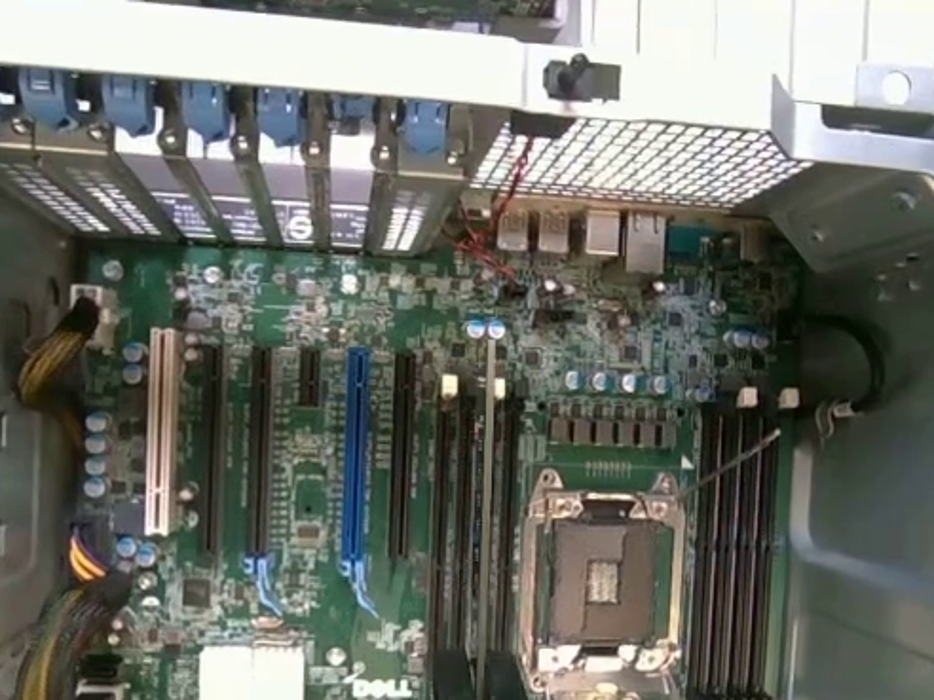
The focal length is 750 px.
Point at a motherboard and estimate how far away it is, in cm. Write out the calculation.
Location: (344, 448)
Opposite edges: (78, 520), (786, 498)
Apparent size = sqrt((786 - 78)^2 + (520 - 498)^2) = 708 px
Real size: about 32.2 cm
Depth = focal length * real size / apparent size = 750 * 32.2 / 708 = 34.1 cm
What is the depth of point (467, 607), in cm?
33.6
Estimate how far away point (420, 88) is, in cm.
17.8
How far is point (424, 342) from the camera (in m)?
0.333
